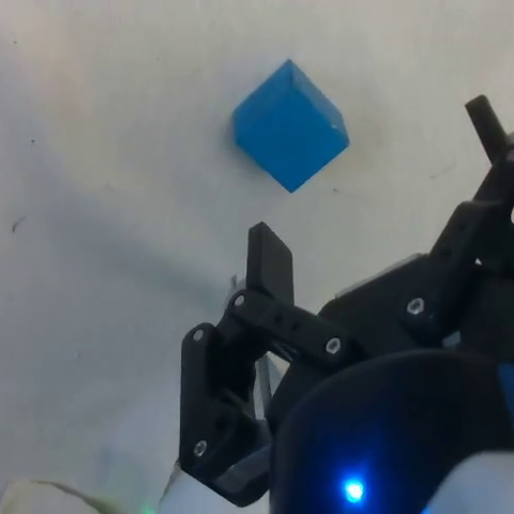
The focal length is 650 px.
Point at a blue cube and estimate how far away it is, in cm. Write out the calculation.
Location: (290, 129)
Opposite edges: (254, 91), (323, 165)
Span in the image = √((323 − 254)² + (165 − 91)²) = 101 px
Actual span ≈ 6.4 cm
Distance from the camera = focal length × actual span ÷ span in the image = 650 × 6.4 ÷ 101 = 41.2 cm
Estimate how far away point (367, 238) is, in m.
0.476
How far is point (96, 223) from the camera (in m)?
0.459
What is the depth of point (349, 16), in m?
0.388
